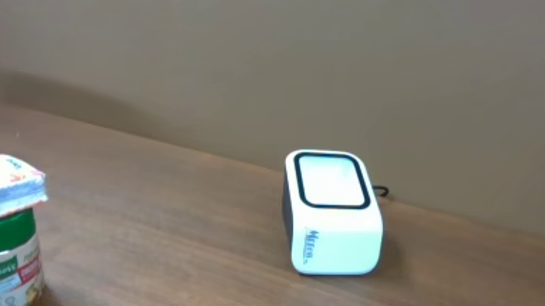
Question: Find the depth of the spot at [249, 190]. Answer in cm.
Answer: around 61.4 cm

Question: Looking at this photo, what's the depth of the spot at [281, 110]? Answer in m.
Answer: around 0.661 m

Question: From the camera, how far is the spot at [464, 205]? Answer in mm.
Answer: around 595 mm

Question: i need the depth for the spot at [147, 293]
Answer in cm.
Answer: around 39.7 cm

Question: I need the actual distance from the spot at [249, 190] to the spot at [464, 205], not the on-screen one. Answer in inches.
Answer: around 11.2 in

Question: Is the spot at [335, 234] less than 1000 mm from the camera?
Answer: yes

